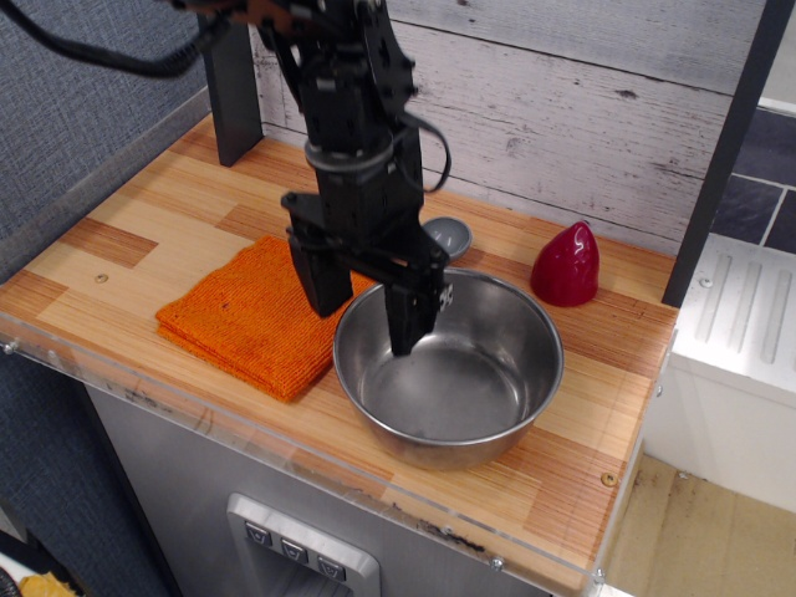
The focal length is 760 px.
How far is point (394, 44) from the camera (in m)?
0.312
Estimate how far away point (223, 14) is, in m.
0.270
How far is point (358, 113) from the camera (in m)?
0.313
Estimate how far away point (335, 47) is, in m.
0.333
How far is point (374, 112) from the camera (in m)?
0.323
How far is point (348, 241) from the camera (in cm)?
35.7
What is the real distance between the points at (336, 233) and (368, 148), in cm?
5.2
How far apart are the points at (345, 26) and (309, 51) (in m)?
0.054
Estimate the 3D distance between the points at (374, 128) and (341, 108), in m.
0.021
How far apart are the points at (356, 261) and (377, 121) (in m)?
0.080
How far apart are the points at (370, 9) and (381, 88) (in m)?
0.033
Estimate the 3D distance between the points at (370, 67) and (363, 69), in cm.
1.7
